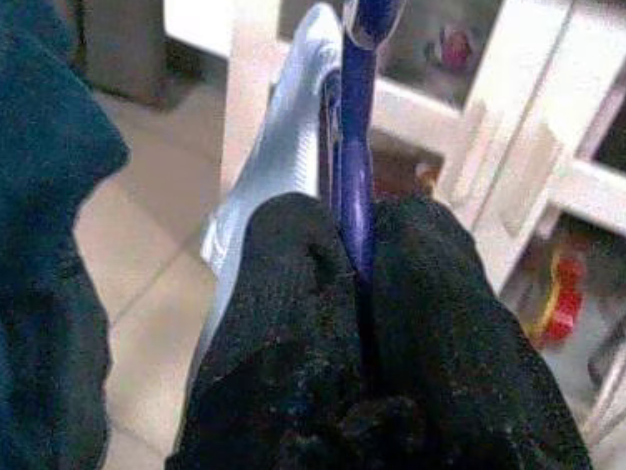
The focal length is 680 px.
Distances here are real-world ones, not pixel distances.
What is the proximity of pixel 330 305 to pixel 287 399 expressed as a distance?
0.012 metres

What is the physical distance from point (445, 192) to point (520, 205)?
8.0 centimetres

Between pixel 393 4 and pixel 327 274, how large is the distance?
0.105 feet

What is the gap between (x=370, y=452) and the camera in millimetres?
63

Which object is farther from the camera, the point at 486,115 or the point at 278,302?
the point at 486,115

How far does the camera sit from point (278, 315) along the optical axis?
0.067 meters

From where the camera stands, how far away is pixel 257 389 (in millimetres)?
62

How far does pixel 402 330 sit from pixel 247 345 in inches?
0.64

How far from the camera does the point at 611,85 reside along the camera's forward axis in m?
0.612

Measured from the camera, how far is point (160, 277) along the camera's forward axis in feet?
3.376

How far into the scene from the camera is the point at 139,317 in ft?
3.224

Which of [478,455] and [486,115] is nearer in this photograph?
[478,455]

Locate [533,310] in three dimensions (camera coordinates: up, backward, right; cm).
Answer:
(-9.8, -90.3, 28.9)

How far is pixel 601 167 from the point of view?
68.9 centimetres

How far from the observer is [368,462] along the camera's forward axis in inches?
2.47

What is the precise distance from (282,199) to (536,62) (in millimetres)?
567

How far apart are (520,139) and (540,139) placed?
0.018 m

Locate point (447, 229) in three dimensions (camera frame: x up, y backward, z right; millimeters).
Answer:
(1, -86, 17)

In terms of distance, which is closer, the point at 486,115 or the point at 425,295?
the point at 425,295

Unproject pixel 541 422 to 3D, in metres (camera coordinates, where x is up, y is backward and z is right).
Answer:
(-0.016, -0.060, 0.020)

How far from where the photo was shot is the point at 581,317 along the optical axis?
889 millimetres
